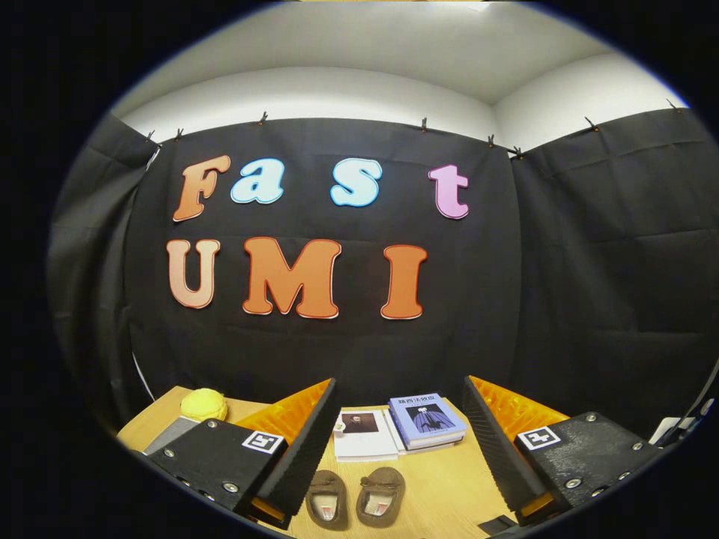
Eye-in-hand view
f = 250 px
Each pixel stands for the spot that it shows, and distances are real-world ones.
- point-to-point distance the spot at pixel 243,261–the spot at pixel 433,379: 91cm
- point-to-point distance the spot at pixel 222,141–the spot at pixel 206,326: 100cm
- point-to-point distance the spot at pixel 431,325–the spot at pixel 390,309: 18cm
